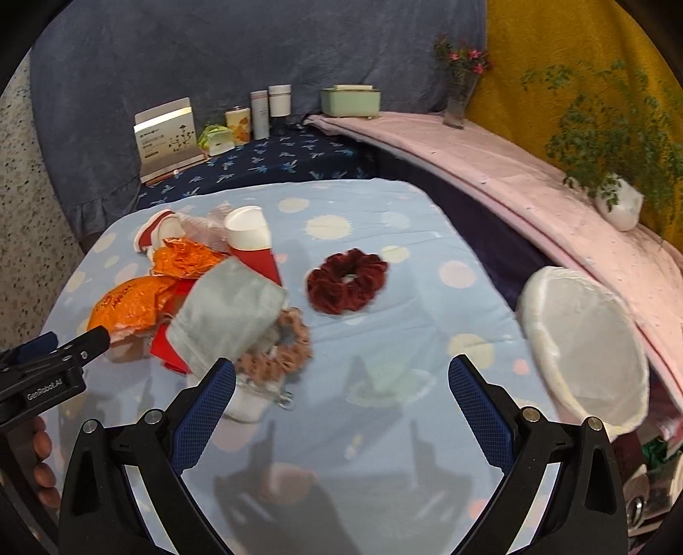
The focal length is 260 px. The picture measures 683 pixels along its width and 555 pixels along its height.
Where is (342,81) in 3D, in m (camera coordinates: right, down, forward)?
(-0.002, -0.799, 0.802)

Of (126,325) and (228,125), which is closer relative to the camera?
(126,325)

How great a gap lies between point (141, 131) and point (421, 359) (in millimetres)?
956

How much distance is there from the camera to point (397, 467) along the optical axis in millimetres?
153

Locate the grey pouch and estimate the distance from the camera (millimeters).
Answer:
[231, 315], 188 millimeters

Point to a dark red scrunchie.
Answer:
[346,279]

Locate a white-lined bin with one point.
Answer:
(585,346)

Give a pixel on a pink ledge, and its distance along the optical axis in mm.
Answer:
(512,170), 533 mm

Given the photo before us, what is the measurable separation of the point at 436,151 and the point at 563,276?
381 mm

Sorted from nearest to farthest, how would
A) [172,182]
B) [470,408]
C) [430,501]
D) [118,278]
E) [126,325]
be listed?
[470,408] < [430,501] < [126,325] < [118,278] < [172,182]

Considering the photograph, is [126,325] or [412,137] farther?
[412,137]

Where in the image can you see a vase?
(457, 102)

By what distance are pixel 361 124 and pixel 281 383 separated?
0.745 m

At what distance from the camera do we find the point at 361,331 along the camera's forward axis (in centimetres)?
23.6

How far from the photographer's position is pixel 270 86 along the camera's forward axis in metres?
0.715

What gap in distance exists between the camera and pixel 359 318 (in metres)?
0.245

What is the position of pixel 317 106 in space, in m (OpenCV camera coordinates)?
(-0.098, -0.701, 0.849)

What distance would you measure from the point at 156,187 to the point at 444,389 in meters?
0.787

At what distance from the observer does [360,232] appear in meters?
0.344

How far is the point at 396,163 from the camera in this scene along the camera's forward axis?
0.730 metres

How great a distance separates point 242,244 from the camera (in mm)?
206

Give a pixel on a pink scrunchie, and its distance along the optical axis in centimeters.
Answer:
(286, 350), 19.6 centimeters

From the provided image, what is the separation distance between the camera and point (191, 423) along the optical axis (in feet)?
0.216
